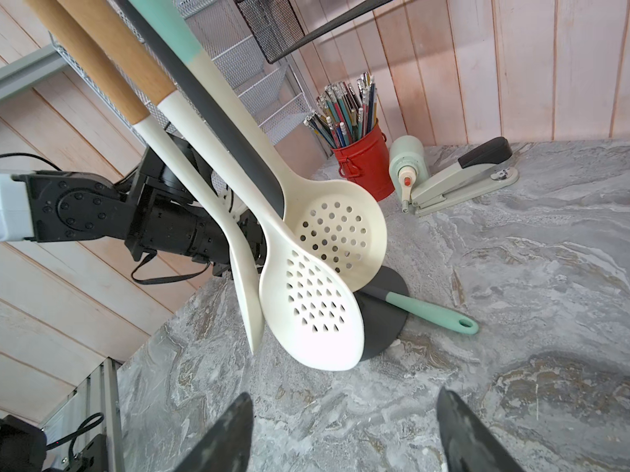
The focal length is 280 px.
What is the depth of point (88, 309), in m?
0.58
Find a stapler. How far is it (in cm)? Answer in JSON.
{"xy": [475, 175], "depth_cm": 40.3}
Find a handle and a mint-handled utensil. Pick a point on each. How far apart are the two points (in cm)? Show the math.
Handle: pixel (134, 58), depth ≈ 16.0 cm
Mint-handled utensil: pixel (447, 318), depth ≈ 30.2 cm
Difference in the image plane ≈ 28.6 cm
Depth difference = 30.2 − 16.0 = 14.2 cm
Distance = √(difference in the image plane² + depth difference²) = √(28.6² + 14.2²) = 31.9 cm
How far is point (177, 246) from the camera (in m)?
0.31
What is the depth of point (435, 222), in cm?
42.7
